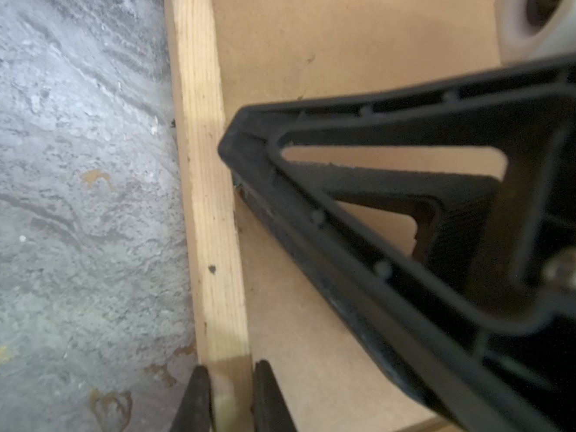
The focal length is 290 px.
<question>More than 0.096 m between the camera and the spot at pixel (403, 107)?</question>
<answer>No.</answer>
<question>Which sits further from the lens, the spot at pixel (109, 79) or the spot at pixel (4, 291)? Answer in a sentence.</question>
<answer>The farther one is the spot at pixel (109, 79).</answer>
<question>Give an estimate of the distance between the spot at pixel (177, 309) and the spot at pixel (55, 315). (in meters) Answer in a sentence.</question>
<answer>They're about 0.040 m apart.</answer>
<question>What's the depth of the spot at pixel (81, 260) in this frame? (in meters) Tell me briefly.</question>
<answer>Estimated at 0.089 m.</answer>
